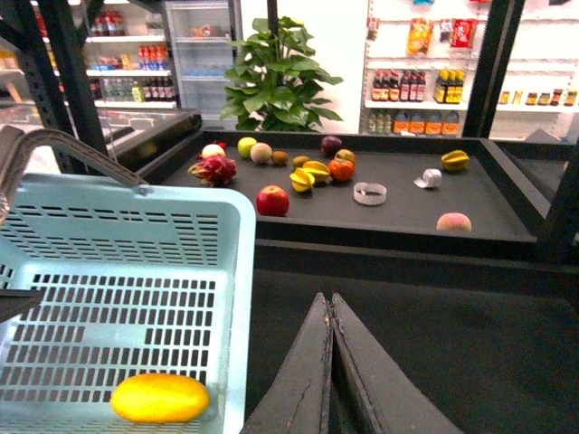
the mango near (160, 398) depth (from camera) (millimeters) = 439
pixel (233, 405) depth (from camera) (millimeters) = 315
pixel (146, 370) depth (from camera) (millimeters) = 503
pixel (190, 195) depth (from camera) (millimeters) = 416
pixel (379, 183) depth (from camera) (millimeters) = 1211
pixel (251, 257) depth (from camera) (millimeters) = 392
